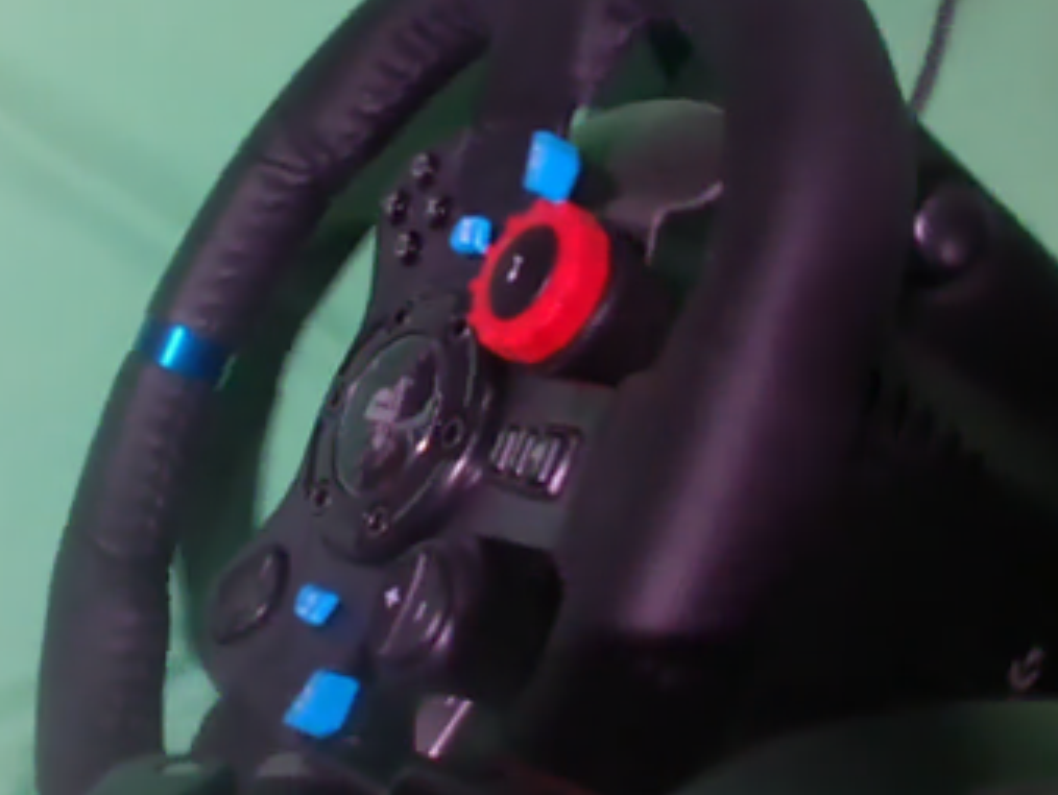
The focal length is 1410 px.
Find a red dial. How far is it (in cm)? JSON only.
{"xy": [549, 270], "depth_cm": 29.6}
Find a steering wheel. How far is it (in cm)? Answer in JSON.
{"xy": [539, 530], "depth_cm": 27.4}
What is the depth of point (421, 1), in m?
0.380
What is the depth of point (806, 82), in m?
0.245
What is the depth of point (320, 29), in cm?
49.3
